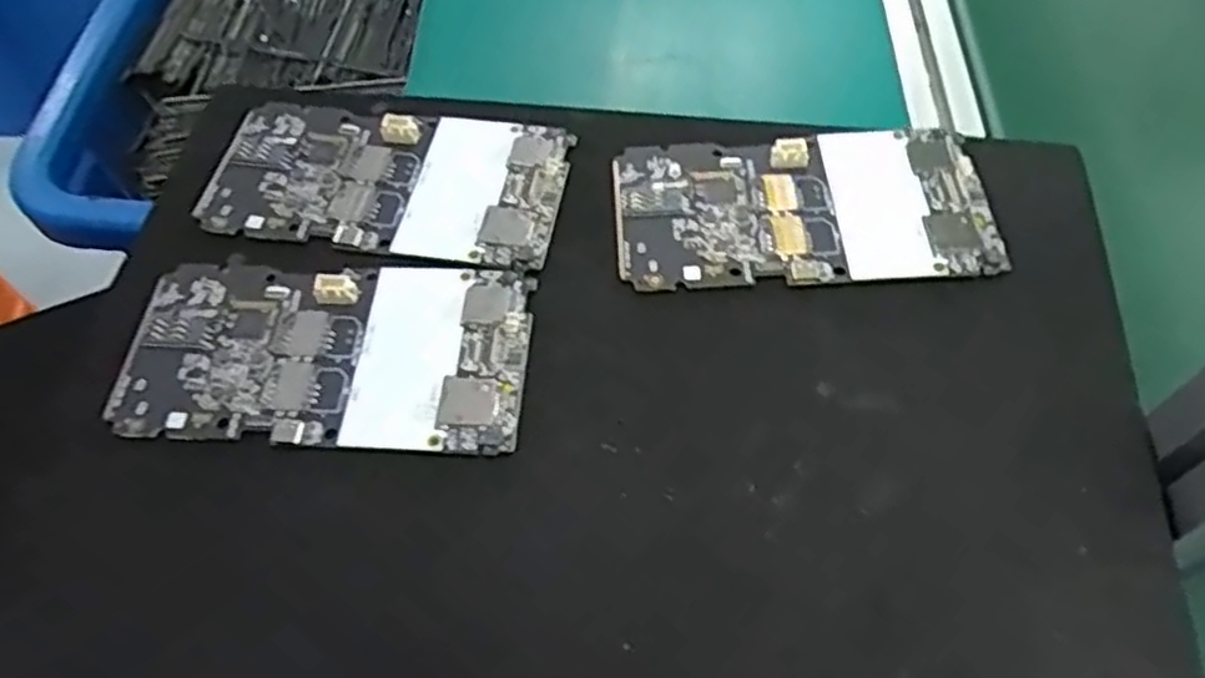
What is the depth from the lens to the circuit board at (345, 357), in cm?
27.2
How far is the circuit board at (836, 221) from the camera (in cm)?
30.0
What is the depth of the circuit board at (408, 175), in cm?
31.0
